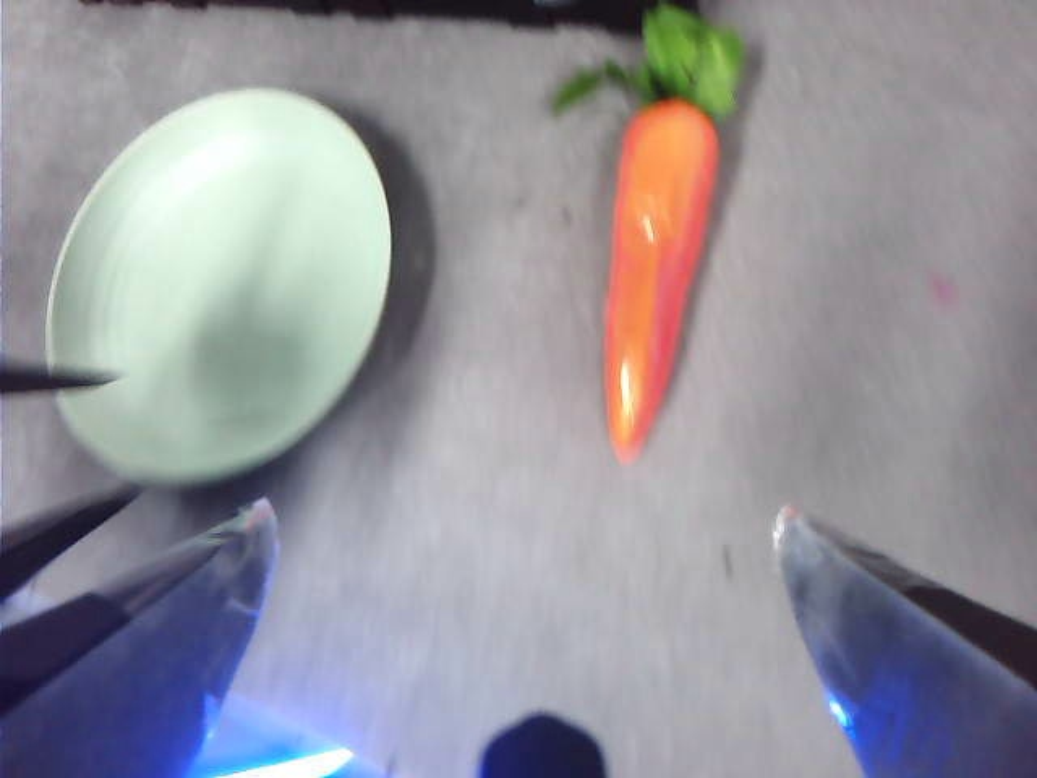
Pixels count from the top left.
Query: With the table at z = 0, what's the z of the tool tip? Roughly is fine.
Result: 0.17 meters.
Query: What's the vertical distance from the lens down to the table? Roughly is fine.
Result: 0.31 meters.
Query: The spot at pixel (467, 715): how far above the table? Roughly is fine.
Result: 0.00 meters.
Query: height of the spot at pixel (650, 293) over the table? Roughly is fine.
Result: 0.03 meters.
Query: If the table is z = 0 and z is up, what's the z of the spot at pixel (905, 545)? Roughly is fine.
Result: 0.00 meters.
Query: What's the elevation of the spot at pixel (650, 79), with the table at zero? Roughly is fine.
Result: 0.03 meters.
